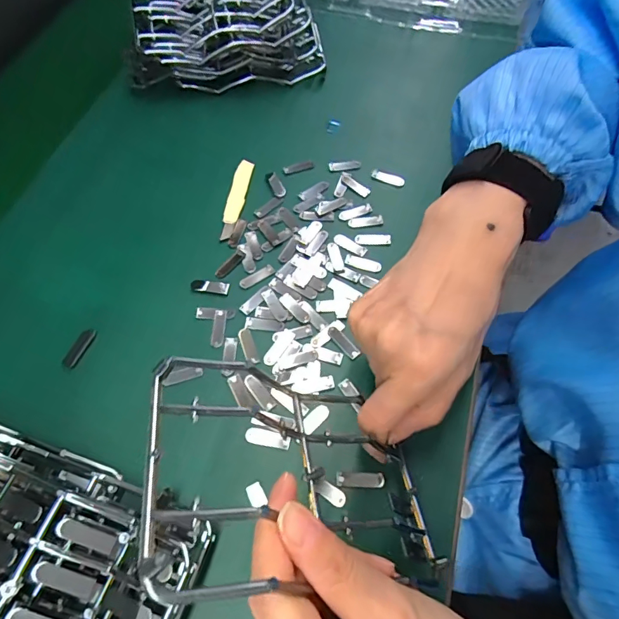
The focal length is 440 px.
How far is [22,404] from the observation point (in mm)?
286

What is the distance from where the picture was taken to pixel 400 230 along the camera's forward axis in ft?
1.135

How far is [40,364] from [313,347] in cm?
18.6

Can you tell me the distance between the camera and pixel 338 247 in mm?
342

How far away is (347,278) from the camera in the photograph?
330 millimetres

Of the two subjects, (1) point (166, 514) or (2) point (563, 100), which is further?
(2) point (563, 100)

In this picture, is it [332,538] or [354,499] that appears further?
[354,499]

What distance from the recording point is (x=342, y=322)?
0.313 meters

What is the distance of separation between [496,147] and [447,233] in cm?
5.4

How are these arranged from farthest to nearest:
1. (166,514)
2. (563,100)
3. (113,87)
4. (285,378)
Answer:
(113,87) → (285,378) → (563,100) → (166,514)

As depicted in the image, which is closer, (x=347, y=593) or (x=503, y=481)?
(x=347, y=593)

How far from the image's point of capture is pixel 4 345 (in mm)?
304

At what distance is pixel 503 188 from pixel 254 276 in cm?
17.9

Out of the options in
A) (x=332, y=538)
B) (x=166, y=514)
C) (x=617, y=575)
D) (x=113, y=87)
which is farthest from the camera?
(x=113, y=87)

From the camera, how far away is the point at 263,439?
0.275 m

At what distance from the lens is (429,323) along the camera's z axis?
0.715ft

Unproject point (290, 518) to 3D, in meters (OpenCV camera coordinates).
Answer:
(-0.007, 0.076, 0.160)

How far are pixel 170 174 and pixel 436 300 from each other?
0.273m

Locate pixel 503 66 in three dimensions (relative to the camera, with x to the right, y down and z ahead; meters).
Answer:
(0.113, -0.141, 0.256)

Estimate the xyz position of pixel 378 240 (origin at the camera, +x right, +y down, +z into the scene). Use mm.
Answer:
(54, -54, 345)

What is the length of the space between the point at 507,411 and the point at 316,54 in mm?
376

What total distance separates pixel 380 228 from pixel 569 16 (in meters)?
0.171

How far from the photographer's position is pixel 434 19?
1.541 feet
